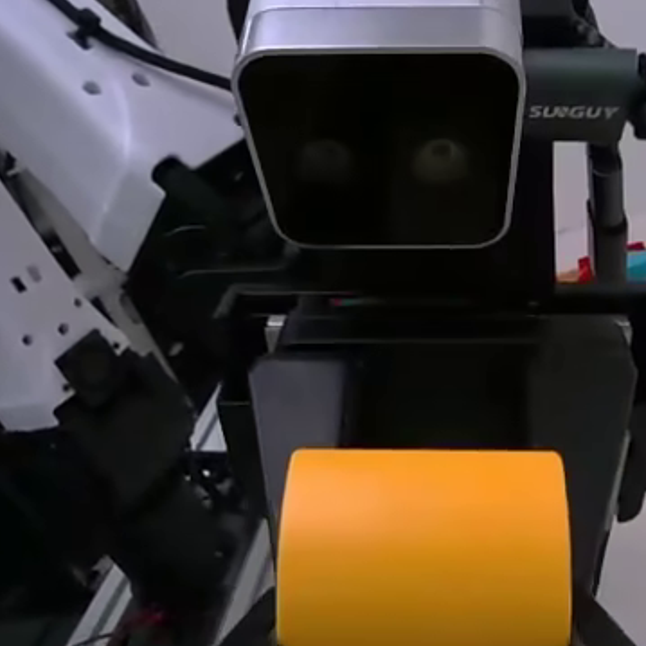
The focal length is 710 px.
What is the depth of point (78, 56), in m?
0.237
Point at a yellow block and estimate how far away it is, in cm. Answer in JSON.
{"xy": [423, 562], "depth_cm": 7.6}
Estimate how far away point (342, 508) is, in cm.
7.9
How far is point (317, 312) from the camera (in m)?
0.147
